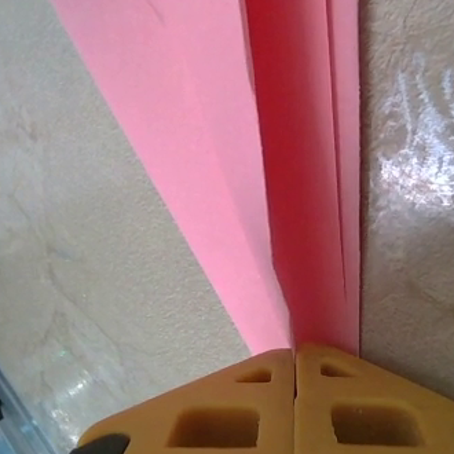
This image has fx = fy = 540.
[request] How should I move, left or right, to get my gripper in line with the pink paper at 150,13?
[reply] My answer: left.
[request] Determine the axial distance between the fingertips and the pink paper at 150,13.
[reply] 3.5 centimetres forward.
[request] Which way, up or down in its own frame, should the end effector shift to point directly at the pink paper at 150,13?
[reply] Go up.
